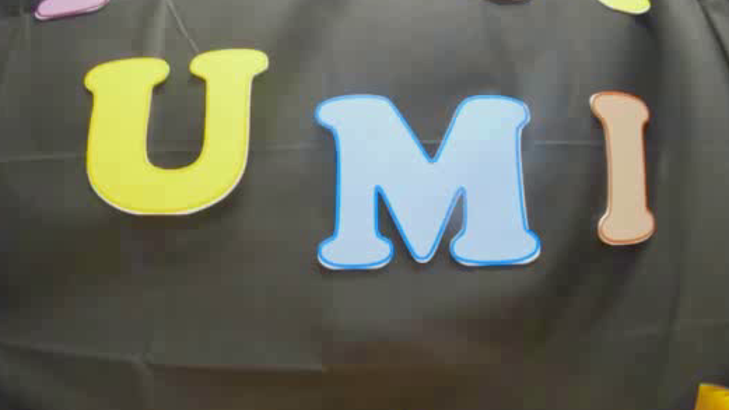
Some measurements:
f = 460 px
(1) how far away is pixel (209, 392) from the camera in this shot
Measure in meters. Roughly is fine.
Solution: About 0.65 meters from the camera.
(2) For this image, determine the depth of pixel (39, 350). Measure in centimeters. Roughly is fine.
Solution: Maybe 62 centimeters.
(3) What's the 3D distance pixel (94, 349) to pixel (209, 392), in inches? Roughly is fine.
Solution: They're about 9 inches apart.
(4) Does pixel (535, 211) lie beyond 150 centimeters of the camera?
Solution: no
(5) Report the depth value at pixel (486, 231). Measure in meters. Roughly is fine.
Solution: 0.72 meters or so.
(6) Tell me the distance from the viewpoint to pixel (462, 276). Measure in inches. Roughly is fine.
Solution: I'd say 28 inches.
